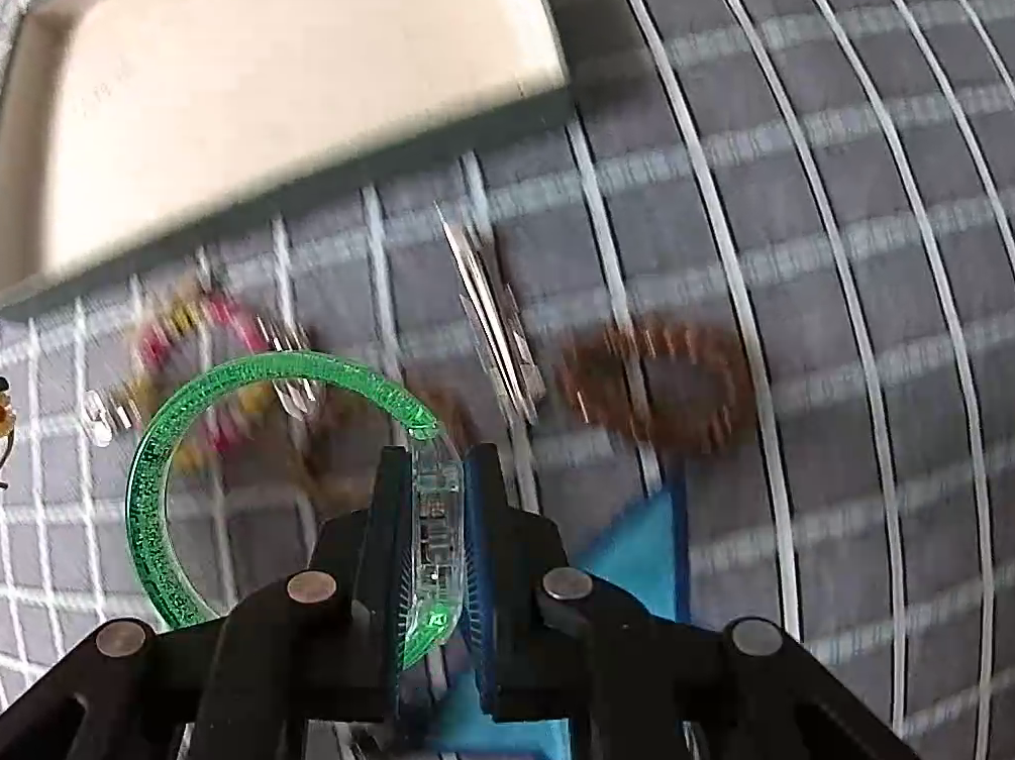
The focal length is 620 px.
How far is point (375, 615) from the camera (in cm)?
7.3
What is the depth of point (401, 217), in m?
0.219
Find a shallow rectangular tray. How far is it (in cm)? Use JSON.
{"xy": [344, 19], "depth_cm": 24.5}
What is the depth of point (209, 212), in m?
0.224
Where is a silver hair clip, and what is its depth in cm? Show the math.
Location: (490, 302)
Endpoints: (461, 225), (529, 422)
Span in pixels = sqrt((529 - 461)^2 + (422 - 225)^2) = 208 px
Actual span ≈ 7.0 cm
Depth = focal length * actual span / span in pixels = 620 * 7.0 / 208 = 20.9 cm
